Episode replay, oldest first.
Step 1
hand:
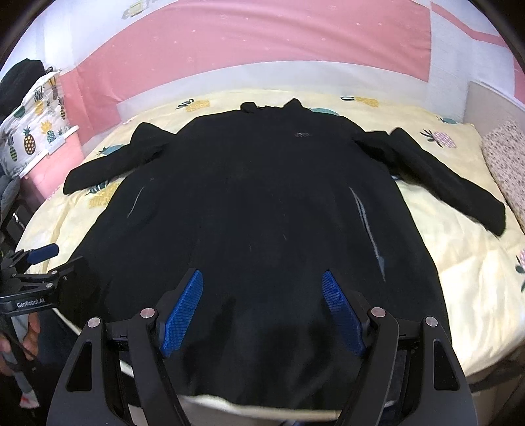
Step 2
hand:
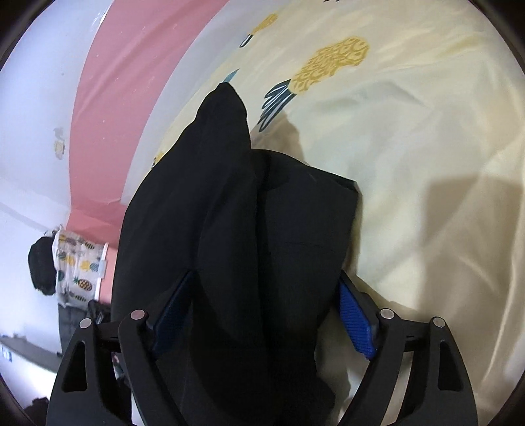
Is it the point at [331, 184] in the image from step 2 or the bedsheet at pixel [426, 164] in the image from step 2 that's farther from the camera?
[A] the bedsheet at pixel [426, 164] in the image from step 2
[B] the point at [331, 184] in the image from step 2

B

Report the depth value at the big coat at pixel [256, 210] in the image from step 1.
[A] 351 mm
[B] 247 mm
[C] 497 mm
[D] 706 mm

B

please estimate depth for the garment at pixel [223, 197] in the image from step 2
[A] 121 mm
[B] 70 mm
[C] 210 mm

A

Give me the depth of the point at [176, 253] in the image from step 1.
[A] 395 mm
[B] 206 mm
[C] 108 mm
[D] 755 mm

B

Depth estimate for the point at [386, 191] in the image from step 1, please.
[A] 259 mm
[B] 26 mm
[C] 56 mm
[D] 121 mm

A

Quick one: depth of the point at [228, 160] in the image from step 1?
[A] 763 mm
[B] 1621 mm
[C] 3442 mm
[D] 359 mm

D

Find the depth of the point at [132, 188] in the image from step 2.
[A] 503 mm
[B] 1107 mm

B

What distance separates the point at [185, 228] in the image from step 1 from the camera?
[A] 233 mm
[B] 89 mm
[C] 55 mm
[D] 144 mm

A

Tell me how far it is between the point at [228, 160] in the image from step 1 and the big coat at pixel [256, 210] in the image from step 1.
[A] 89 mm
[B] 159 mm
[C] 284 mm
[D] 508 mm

B

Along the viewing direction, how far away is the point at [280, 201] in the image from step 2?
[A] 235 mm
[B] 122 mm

B

